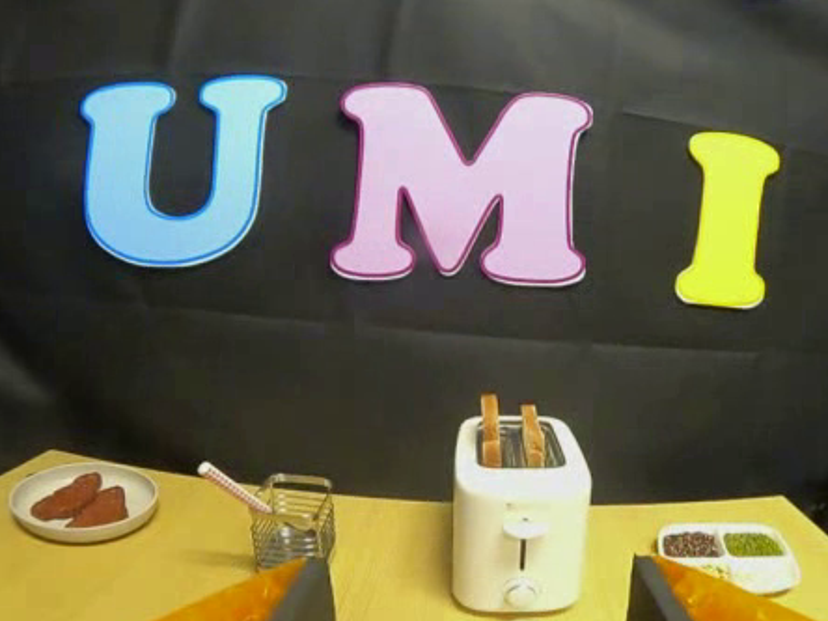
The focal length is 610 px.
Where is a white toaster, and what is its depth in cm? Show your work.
Location: (519, 524)
Edges: (453, 512), (585, 515)
Span in pixels = sqrt((585 - 453)^2 + (515 - 512)^2) = 132 px
Real span ≈ 11.4 cm
Distance = focal length * real span / span in pixels = 610 * 11.4 / 132 = 52.7 cm
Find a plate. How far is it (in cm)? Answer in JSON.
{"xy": [64, 474], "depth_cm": 64.5}
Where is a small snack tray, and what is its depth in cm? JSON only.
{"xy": [759, 571], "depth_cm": 55.3}
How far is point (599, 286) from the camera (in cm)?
82.9
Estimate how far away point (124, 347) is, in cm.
77.8
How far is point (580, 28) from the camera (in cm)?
78.9
